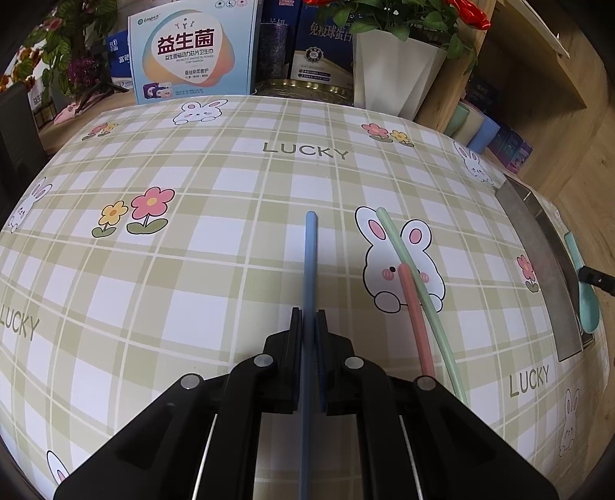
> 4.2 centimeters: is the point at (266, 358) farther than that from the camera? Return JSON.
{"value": true}
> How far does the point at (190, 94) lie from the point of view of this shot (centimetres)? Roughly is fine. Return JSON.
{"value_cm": 35}
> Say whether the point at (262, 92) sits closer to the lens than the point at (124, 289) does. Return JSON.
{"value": false}
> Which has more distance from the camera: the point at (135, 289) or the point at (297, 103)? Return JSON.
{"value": "point at (297, 103)"}
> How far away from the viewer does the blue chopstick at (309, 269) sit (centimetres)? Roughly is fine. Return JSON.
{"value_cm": 15}
